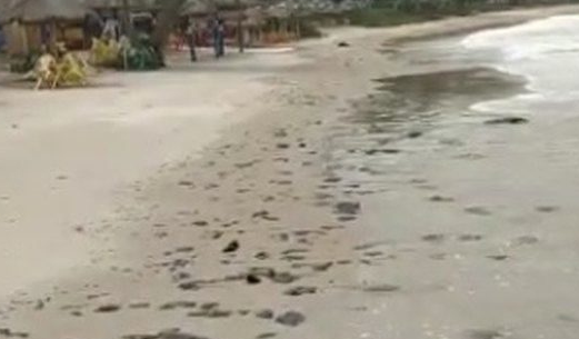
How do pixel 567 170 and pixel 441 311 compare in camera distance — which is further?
pixel 567 170

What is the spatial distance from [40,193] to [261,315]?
420cm

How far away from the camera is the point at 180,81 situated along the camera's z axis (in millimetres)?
24643

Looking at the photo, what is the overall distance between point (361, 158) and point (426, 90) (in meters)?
10.1

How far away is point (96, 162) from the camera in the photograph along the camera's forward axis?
1145cm

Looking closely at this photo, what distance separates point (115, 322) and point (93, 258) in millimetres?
1552

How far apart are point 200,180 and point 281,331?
5.15 m

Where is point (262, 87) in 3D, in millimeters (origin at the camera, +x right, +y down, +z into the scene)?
(-500, -1534, 23274)

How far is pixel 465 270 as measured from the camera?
6455 millimetres

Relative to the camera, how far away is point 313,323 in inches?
212

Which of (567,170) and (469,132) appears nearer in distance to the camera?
(567,170)

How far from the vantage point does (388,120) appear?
52.4 ft

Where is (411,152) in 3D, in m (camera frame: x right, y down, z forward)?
(1.17, -0.16, 12.07)

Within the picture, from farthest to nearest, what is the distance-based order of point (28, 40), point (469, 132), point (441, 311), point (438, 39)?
point (438, 39)
point (28, 40)
point (469, 132)
point (441, 311)

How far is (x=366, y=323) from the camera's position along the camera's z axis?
17.6 feet

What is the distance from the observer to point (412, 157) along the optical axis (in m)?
11.7

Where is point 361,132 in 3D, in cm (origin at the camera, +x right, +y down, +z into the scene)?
(83, -42, 1443)

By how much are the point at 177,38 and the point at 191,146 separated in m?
31.5

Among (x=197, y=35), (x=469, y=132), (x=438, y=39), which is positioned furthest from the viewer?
(x=438, y=39)

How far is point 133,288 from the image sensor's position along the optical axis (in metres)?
6.19

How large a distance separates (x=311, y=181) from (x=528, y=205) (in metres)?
2.18

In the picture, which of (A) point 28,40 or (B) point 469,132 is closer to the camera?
(B) point 469,132

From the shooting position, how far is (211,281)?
630 cm
